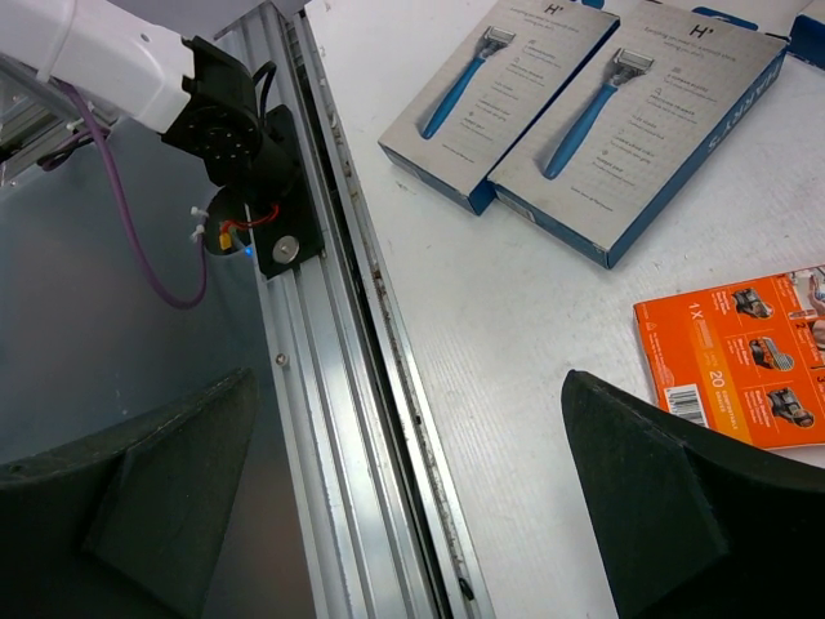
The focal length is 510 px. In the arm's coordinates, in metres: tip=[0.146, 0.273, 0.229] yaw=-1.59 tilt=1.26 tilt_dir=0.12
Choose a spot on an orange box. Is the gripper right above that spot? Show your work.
Orange box: at (735, 353)
Spot straight below the gripper: (536, 445)
Gap right in the image ≈ 0.124 m
Gap up in the image ≈ 0.044 m
Image right, in the arm's axes = (cos(yaw), sin(yaw)) = (cos(-1.59), sin(-1.59)) = (-0.019, -1.000)
Image up, in the arm's axes = (-sin(yaw), cos(yaw)) = (1.000, -0.019)
Move = gap right × image right + gap up × image up = 0.124 × (-0.019, -1.000) + 0.044 × (1.000, -0.019) = (0.042, -0.125) m
Goal = tip + move = (0.146, 0.273) + (0.042, -0.125) = (0.188, 0.148) m
Length of the move = √(0.042² + (-0.125)²) = 0.132 m
Lined up (within 0.02 m)? 0.132 ≥ 0.02, so no
